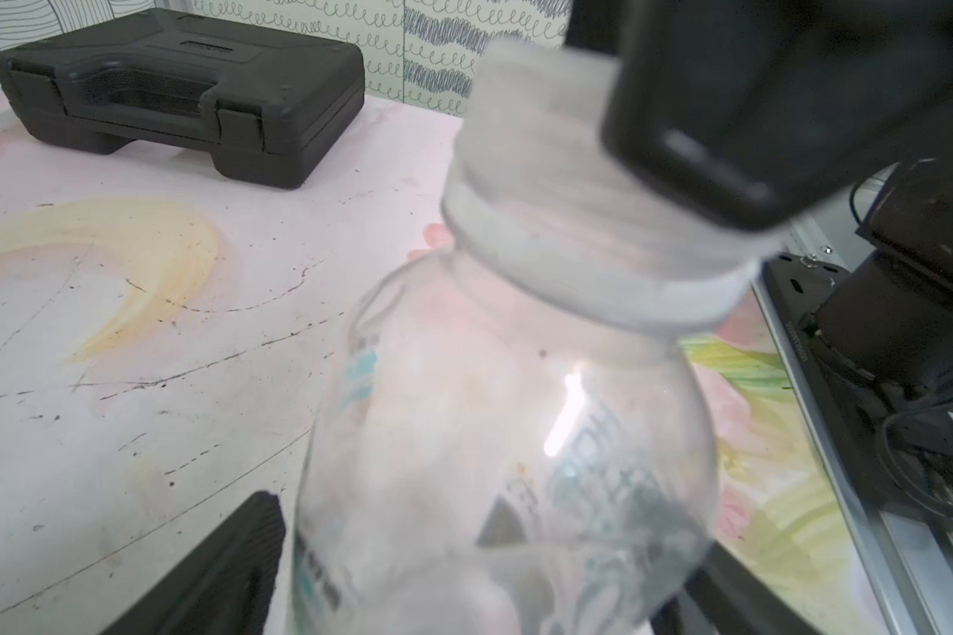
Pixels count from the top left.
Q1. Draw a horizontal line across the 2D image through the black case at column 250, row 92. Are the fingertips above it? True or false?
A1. false

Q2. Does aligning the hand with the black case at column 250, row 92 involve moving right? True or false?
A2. false

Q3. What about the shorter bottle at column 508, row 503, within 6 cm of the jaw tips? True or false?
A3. true

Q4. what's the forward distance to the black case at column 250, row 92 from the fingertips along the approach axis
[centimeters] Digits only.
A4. 26.8

